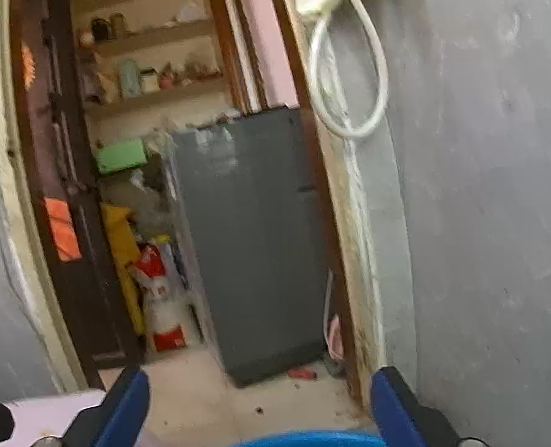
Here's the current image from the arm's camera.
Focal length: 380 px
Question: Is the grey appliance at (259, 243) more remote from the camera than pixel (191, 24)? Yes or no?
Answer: No

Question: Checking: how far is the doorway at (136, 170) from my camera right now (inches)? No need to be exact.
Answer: Looks like 67 inches.

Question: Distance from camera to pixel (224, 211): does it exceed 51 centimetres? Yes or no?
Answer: Yes

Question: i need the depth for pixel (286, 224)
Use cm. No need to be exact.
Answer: Maybe 118 centimetres.

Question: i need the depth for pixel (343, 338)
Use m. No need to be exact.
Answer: Estimated at 0.98 metres.

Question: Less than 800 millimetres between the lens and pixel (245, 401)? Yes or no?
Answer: No

